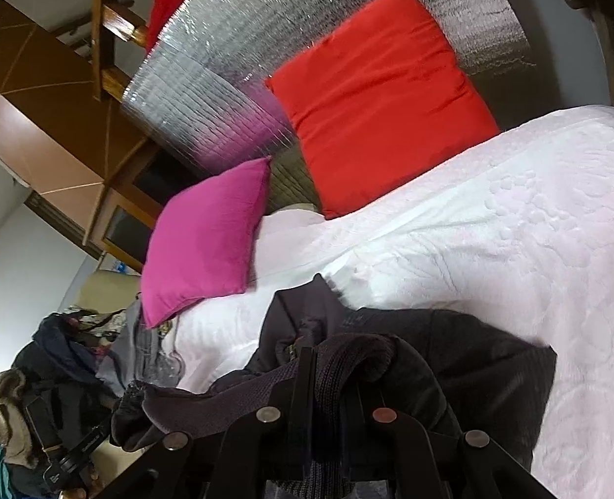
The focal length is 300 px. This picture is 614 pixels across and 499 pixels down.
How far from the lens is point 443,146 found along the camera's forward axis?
1.428ft

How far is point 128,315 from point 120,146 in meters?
0.50

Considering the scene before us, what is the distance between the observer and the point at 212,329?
593 mm

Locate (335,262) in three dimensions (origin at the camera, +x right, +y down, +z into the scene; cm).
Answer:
(4.5, 2.0, 47.3)

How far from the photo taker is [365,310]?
35.2cm

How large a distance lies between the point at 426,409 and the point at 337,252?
38.7cm

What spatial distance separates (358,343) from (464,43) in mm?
636

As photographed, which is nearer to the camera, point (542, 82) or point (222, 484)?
point (222, 484)

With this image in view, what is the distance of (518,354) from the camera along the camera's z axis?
0.591 feet

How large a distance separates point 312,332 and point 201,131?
65.3cm

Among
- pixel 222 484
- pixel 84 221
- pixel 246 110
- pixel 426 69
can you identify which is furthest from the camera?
pixel 84 221

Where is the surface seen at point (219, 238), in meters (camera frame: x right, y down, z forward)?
(-0.159, -0.021, 0.537)

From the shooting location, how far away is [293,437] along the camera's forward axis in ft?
0.23

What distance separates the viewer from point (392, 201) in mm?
475

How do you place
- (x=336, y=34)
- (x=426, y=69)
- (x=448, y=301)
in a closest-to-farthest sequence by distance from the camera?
(x=448, y=301), (x=426, y=69), (x=336, y=34)

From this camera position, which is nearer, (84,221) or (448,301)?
(448,301)

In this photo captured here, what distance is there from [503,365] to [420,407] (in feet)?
0.44

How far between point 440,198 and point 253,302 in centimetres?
34.8

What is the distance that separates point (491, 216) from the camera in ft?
1.04

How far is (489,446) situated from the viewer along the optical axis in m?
0.06

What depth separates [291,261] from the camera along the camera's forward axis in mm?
517

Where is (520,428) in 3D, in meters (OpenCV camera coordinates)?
(0.148, 0.122, 0.142)

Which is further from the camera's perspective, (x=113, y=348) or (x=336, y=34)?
(x=113, y=348)
